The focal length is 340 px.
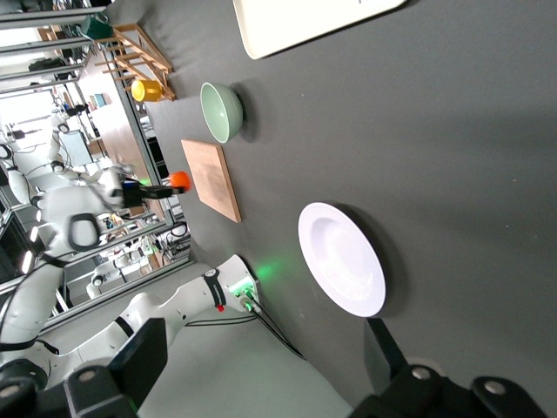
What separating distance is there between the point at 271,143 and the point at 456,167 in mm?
405

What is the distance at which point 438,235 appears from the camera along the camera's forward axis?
0.435m

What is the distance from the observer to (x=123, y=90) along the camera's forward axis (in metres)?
2.085

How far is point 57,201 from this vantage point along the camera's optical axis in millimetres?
708

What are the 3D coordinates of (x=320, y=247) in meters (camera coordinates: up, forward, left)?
(-0.074, 0.663, -0.077)

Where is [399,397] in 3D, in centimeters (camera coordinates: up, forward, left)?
(-5.2, 9.3, -3.3)

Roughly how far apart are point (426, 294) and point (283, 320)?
64.7 cm

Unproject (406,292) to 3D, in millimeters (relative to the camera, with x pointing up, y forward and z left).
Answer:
(-129, 527, -196)

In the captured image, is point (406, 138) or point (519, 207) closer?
point (519, 207)

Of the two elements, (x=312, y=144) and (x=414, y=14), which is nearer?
(x=414, y=14)

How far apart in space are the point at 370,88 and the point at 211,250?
1188 millimetres

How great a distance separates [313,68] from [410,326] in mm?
441

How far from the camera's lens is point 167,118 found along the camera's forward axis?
130.3 cm

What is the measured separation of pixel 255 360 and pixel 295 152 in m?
0.742

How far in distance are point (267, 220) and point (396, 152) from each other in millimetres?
478

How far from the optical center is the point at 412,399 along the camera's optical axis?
93 millimetres

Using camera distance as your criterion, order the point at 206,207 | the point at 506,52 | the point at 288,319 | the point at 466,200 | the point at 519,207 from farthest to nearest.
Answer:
the point at 206,207 > the point at 288,319 > the point at 466,200 > the point at 519,207 > the point at 506,52

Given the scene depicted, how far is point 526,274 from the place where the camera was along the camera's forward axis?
0.357m

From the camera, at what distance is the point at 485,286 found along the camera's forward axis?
0.404 meters

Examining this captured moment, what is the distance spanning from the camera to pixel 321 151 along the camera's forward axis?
1.884 ft

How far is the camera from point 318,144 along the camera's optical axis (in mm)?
573

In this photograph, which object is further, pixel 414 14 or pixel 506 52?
pixel 414 14

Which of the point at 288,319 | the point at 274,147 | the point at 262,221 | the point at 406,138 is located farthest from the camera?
the point at 288,319
